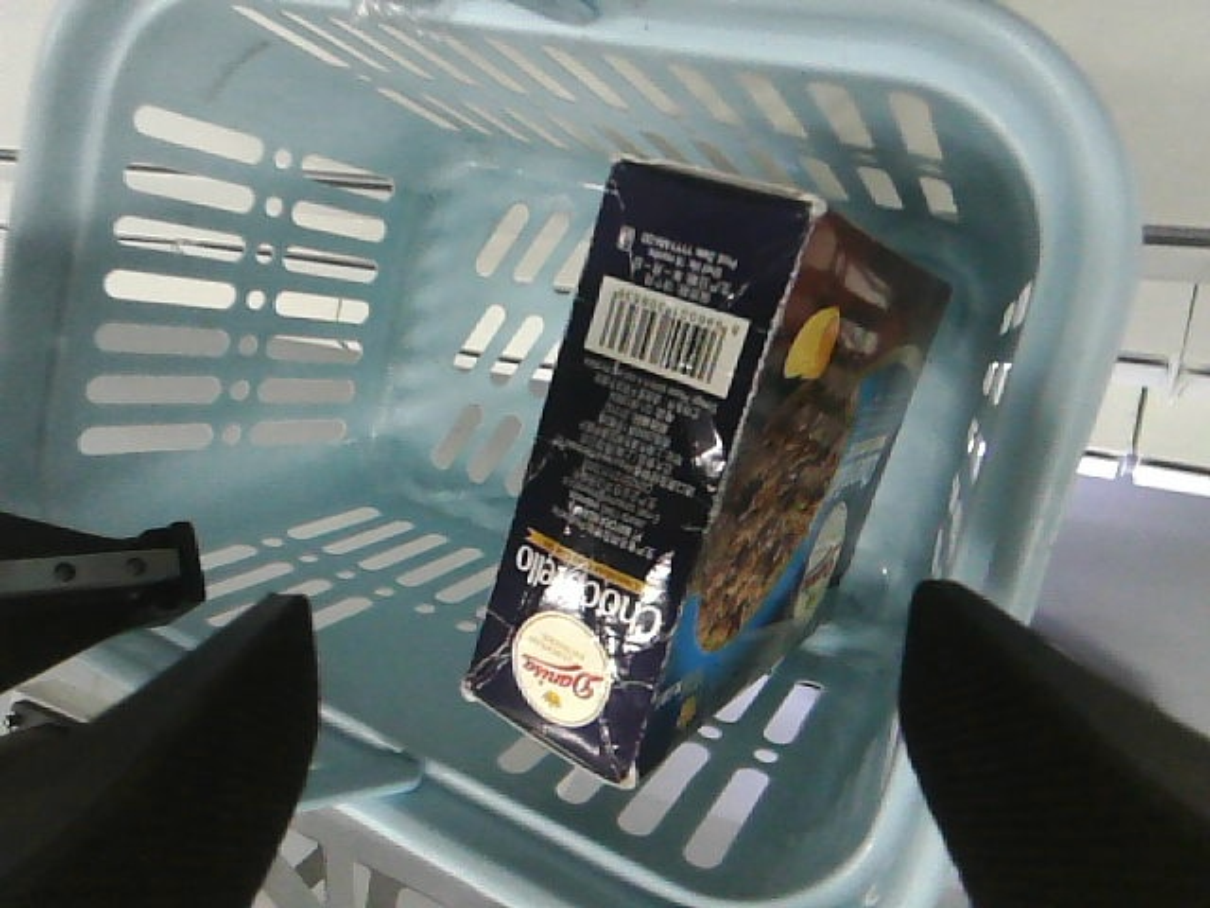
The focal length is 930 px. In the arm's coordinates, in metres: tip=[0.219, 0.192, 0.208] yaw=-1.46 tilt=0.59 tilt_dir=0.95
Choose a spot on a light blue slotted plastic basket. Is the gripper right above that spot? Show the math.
Light blue slotted plastic basket: at (305, 218)
Spot straight below the gripper: (883, 525)
Error right in the image: about -0.194 m
Error up in the image: about 0.106 m
Image right, in the arm's axes = (cos(yaw), sin(yaw)) = (cos(-1.46), sin(-1.46)) = (0.111, -0.994)
Image up, in the arm's axes = (-sin(yaw), cos(yaw)) = (0.994, 0.111)
Move = error right * image right + error up * image up = -0.194 * (0.111, -0.994) + 0.106 * (0.994, 0.111) = (0.084, 0.205) m
Goal = tip + move = (0.219, 0.192) + (0.084, 0.205) = (0.303, 0.397) m
Length of the move = sqrt(0.084^2 + 0.205^2) = 0.222 m
Lined up (within 0.02 m)? 0.222 >= 0.02, so no
